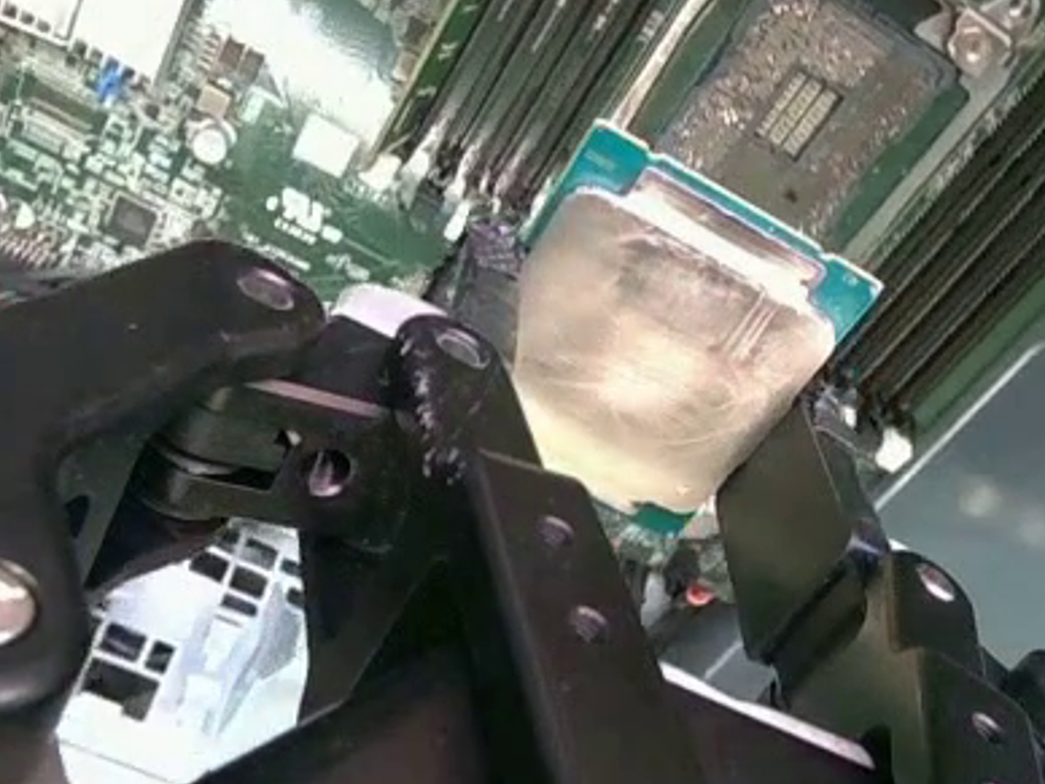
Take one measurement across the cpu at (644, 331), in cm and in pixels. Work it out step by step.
True span ≈ 4.2 cm
Edges: (522, 259), (779, 412)
Apparent span = sqrt((779 - 522)^2 + (412 - 259)^2) = 299 px
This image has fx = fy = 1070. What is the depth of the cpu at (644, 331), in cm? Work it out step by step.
Distance from the camera = focal length * true span / apparent span = 1070 * 4.2 / 299 = 15.0 cm
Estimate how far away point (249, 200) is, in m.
0.275
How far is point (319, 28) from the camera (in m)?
0.250
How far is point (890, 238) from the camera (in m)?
0.277
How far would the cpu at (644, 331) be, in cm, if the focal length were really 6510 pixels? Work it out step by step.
Distance from the camera = focal length * true span / apparent span = 6510 * 4.2 / 299 = 91.4 cm
